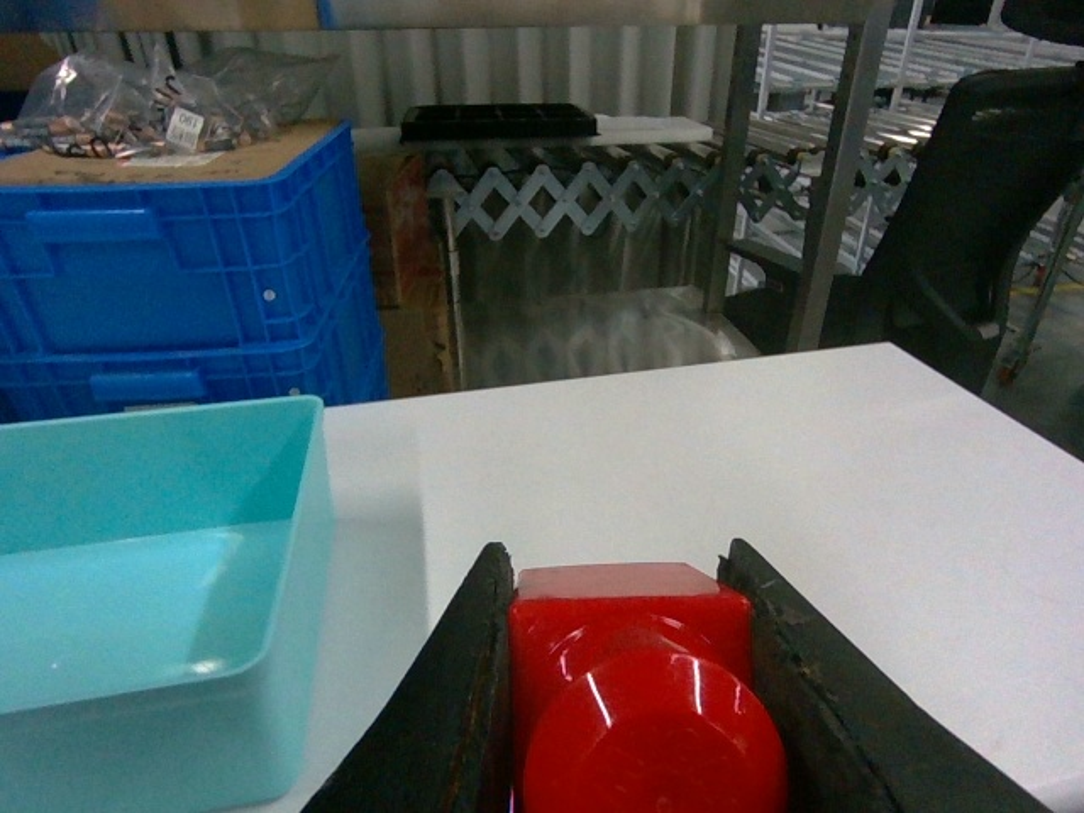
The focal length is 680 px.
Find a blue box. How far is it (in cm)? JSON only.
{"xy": [166, 532], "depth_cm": 49.3}
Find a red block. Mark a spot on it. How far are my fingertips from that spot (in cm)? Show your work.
Where the fingertips would meet: pixel (611, 577), depth ≈ 10.1 cm
Red block: pixel (637, 712), depth ≈ 6.6 cm
Ahead = object depth − fingertip depth = 6.6 − 10.1 = -3.5 cm
Right of the fingertips ≈ 0.0 cm
Down from the fingertips ≈ 0.5 cm
Straight-line distance = √(ahead² + right² + down²) = √((-3.5)² + 0.0² + 0.5²) = 3.5 cm
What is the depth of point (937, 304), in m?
1.229
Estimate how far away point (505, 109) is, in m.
1.766
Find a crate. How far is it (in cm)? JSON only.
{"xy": [205, 263], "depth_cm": 62.9}
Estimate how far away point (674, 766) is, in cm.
6.6
